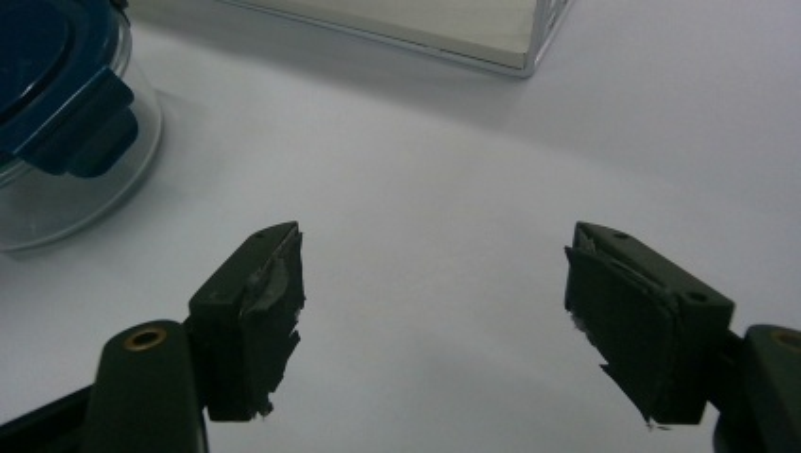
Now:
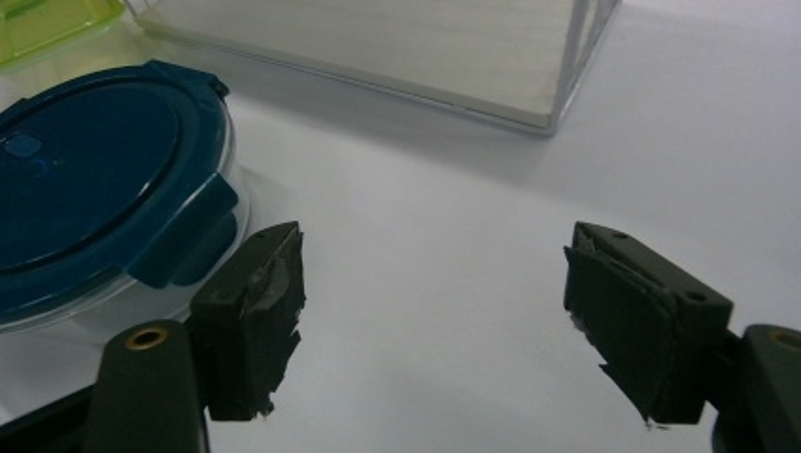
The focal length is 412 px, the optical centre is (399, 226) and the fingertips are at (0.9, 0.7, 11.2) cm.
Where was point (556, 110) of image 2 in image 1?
[533, 49]
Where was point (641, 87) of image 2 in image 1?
[624, 26]
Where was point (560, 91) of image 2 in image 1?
[536, 28]
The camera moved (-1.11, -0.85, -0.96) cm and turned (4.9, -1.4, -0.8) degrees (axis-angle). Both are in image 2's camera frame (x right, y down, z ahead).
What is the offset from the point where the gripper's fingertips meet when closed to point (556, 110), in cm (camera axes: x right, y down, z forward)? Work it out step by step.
Match in image 1: (533, 49)
Lens distortion: small
Without the rotation = (533, 49) rotated by (-4.9, 1.4, 0.8) degrees = (542, 90)
Disparity in y = 90 - 110 = -20 px
Pixels from centre = 90 - 226 = -136 px
Depth = (focal length · move down - pixels from centre · move ahead) / disparity = (412 · (-0.85) - (-136) · (-0.96)) / (-20) = (-350.2 - 130.56) / (-20) = -480.76 / (-20) = 24.0 cm
Right of the camera = (x - centre x) · depth / focal length = (556 - 399) · 24.0 / 412 = 9.1 cm
Down from the camera = (y - centre y) · depth / focal length = (110 - 226) · 24.0 / 412 = -6.8 cm
Offset = (right, down, depth) - fingertips = (9.1, -6.8, 24.0) - (0.9, 0.7, 11.2) = (8.2, -7.5, 12.8) cm
Would the fingertips close on that exact spot? no
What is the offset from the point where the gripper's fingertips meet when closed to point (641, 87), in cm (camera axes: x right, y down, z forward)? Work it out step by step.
Match in image 1: (624, 26)
Lens distortion: small, but the shift is too small to rely on once the turn is undone
Depth ≈ 25.5 cm
Right of the camera ≈ 15.1 cm
Down from the camera ≈ -8.7 cm
Offset = (right, down, depth) - fingertips = (15.1, -8.7, 25.5) - (0.9, 0.7, 11.2) = (14.2, -9.4, 14.3) cm
Would the fingertips close on that exact spot? no
